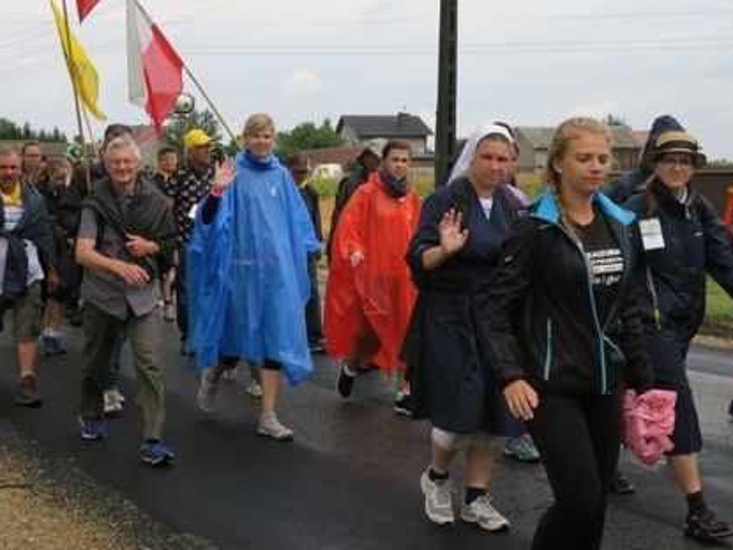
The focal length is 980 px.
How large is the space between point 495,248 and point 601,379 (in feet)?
4.63

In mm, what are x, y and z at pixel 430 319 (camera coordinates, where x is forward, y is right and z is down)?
(4833, 305, 212)

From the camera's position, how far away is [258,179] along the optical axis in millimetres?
6423

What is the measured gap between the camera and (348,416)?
696cm

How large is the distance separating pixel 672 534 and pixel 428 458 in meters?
1.56

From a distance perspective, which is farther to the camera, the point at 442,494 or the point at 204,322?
the point at 204,322

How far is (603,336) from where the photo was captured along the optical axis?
3.46m

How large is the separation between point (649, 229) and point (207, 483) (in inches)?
105

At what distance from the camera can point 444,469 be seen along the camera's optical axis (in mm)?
4829

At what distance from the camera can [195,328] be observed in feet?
21.7

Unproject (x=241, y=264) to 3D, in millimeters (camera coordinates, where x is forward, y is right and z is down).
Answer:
(6385, -827, -70)

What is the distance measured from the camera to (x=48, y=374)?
26.6ft

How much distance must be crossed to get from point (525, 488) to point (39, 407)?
3.57 metres

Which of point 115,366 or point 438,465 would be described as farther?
point 115,366

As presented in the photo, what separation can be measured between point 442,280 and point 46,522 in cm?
225

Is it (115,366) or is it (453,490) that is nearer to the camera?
(453,490)

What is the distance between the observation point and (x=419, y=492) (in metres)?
5.33

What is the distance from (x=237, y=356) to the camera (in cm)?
648

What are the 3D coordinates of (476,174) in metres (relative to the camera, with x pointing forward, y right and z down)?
(4.72, 0.52, -0.49)

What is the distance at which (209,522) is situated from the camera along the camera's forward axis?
15.7 ft

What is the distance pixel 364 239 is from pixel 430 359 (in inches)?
86.1
